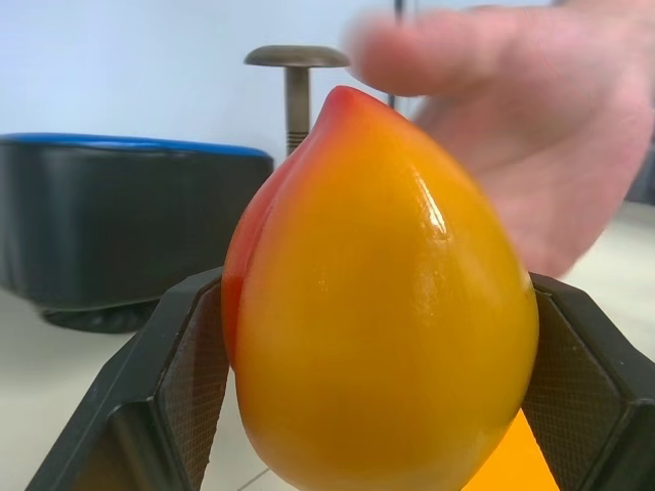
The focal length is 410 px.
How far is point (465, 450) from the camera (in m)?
0.068
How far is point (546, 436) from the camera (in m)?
0.076
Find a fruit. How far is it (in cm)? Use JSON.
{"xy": [379, 306], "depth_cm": 6.3}
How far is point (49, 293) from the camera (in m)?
0.286
